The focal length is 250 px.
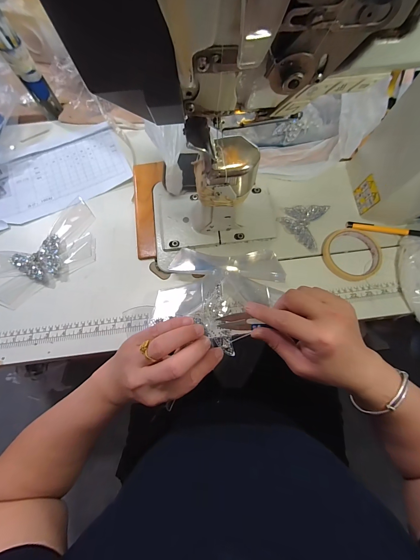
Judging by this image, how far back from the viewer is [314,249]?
1.421 feet

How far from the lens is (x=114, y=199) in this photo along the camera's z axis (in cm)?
48.8

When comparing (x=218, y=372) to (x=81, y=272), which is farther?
(x=218, y=372)

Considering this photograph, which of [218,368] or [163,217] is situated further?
[218,368]

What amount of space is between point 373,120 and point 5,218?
0.661 metres

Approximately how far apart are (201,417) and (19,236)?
0.506 m

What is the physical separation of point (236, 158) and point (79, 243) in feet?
1.077

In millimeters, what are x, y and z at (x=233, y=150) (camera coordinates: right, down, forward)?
(27, -149, 278)

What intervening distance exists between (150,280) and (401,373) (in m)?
0.357

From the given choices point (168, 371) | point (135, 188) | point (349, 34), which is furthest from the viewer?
point (135, 188)

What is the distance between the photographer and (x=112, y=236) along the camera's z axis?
46.1 centimetres

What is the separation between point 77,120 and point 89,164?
0.143 metres

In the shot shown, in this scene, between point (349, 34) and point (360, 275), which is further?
point (360, 275)

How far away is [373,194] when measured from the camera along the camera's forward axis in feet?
1.317

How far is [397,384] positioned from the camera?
266mm

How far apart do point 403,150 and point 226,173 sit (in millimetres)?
261

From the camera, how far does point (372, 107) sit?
354 mm

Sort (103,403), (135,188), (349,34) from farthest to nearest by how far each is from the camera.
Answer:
(135,188)
(103,403)
(349,34)

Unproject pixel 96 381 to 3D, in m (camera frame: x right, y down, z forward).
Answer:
(-0.123, 0.108, 0.289)

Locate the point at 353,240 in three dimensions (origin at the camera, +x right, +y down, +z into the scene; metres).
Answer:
(0.272, -0.076, 0.473)

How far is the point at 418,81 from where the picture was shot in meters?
0.290

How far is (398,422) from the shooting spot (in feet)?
0.952

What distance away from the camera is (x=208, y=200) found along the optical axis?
1.071 ft
